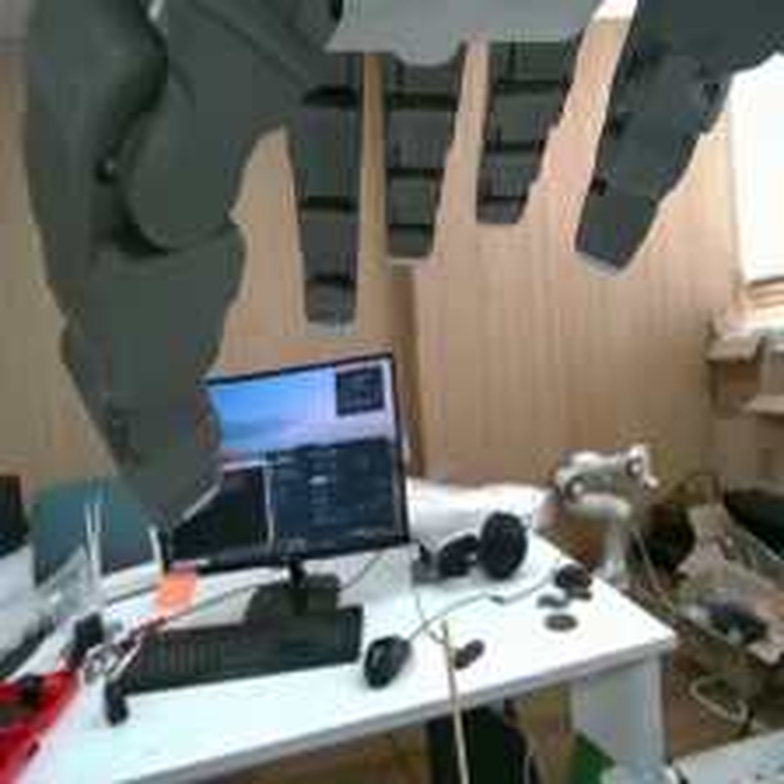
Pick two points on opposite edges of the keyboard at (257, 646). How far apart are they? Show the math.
Real size ≈ 41.6 cm
Opposite edges: (128, 665), (357, 633)
Size in the image = √((357 - 128)² + (665 - 633)²) = 231 px
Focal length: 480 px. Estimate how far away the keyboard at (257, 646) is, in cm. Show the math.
Depth = focal length × real size / size in the image = 480 × 41.6 / 231 = 86.4 cm
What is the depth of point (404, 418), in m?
2.662
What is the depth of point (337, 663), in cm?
81.6
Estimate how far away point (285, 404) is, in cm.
104.9
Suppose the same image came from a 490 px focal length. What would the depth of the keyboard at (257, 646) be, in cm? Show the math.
Depth = focal length × real size / size in the image = 490 × 41.6 / 231 = 88.2 cm
